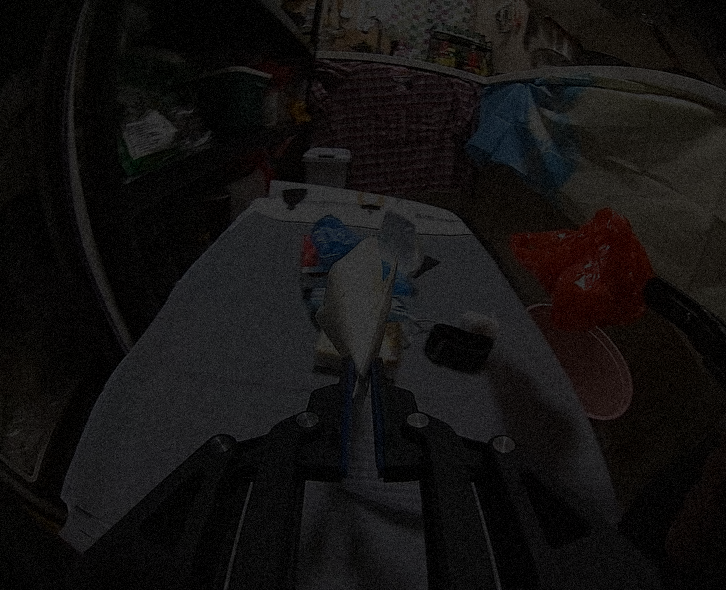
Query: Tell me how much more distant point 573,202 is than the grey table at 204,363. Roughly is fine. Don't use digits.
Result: Twenty-six centimetres
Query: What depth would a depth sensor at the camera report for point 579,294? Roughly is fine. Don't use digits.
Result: Eleven centimetres
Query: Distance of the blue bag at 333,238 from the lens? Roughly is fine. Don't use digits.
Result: Twenty-eight centimetres
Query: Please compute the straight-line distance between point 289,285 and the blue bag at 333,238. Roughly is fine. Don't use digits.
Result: Nine centimetres
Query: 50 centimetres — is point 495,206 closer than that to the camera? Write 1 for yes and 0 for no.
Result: 0
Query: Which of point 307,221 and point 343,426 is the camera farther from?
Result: Point 307,221
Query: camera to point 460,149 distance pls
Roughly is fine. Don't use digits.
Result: One hundred thirteen centimetres
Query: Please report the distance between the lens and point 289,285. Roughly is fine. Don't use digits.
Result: Thirty-four centimetres
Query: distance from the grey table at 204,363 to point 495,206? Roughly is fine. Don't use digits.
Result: One hundred thirteen centimetres
